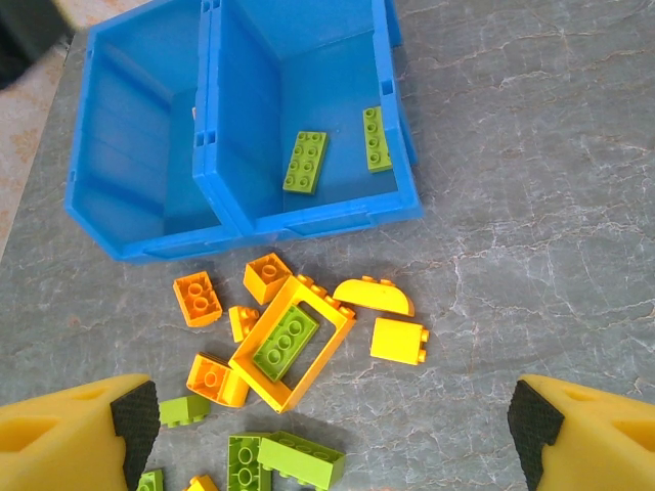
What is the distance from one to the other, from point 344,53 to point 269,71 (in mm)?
82

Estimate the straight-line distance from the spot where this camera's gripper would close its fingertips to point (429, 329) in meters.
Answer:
0.25

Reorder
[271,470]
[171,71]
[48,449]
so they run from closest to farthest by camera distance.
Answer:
1. [48,449]
2. [271,470]
3. [171,71]

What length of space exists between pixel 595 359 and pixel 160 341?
39.6 centimetres

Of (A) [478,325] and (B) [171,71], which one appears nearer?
(A) [478,325]

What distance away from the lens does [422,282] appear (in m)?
0.34

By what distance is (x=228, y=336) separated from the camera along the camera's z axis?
394 millimetres

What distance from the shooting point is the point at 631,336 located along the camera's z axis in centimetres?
28.1

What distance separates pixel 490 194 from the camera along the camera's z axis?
339 millimetres

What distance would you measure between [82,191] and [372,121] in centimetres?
27.8

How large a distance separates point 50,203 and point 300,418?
17.94 inches

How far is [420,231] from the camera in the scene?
353 mm

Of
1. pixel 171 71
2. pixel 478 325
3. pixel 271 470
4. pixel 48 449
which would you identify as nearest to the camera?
pixel 48 449

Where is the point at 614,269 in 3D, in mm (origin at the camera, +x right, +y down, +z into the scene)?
(210, 20, 294)

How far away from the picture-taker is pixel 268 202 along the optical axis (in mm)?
380

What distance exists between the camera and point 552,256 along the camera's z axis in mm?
311

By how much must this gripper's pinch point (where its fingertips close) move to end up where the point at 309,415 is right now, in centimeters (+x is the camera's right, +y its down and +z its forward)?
(-2.0, 11.6, 25.3)

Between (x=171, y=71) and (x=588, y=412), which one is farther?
(x=171, y=71)

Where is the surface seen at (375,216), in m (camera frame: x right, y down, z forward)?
(0.035, -0.021, 0.319)

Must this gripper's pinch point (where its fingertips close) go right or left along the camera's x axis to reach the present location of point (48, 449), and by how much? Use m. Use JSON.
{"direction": "left", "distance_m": 0.043}

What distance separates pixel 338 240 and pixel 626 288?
23.0 centimetres

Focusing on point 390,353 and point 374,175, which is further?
point 374,175

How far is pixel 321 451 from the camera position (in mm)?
331

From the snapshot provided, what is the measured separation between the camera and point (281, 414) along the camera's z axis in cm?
35.5

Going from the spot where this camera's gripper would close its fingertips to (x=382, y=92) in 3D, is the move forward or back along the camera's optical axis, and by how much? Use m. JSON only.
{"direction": "forward", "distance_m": 0.178}

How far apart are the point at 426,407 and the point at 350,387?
0.06m

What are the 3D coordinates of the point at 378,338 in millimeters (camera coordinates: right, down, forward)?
(38, 78, 327)
